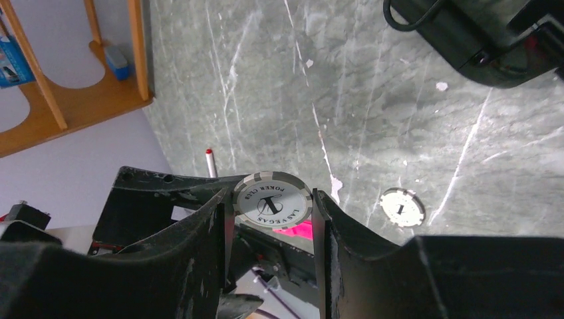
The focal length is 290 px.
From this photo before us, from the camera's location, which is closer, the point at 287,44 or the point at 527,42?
the point at 527,42

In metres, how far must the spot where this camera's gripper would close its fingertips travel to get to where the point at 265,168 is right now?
0.240

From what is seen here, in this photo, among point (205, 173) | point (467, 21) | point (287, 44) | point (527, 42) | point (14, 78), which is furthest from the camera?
point (205, 173)

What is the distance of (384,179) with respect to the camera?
0.257 meters

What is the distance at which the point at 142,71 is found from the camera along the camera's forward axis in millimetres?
481

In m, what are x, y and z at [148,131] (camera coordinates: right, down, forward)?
(-0.320, -0.062, 0.664)

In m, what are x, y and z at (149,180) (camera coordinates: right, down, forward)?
(-0.111, 0.018, 0.233)

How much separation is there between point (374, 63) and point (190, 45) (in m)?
0.266

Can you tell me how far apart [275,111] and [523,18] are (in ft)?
0.767

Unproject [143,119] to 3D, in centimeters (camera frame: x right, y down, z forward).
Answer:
(-32.7, -8.7, 65.6)

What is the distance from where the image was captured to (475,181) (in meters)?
0.201

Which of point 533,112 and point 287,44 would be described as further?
point 287,44

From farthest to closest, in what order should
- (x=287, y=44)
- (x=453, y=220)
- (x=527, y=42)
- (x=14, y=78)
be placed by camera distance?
(x=14, y=78) → (x=287, y=44) → (x=453, y=220) → (x=527, y=42)

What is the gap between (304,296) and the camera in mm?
479

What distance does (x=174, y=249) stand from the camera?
0.073 meters

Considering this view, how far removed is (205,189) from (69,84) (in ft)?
1.496

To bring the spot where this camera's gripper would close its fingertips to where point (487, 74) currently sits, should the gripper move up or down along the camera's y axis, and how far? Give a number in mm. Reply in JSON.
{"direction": "up", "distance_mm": 62}

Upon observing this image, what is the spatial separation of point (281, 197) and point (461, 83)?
13.6cm

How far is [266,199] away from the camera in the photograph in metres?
0.143

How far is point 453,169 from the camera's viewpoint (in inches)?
8.19

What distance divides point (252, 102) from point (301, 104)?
0.079m

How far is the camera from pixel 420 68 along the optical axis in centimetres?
19.3

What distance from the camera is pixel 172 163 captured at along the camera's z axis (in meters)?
0.665

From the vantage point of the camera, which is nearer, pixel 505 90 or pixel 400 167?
pixel 505 90

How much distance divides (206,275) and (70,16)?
644 mm

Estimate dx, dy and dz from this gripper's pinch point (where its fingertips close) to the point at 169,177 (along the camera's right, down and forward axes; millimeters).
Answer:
(-91, -3, 87)

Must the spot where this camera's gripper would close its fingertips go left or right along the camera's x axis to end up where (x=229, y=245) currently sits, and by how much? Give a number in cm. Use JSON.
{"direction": "left", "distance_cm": 2.1}
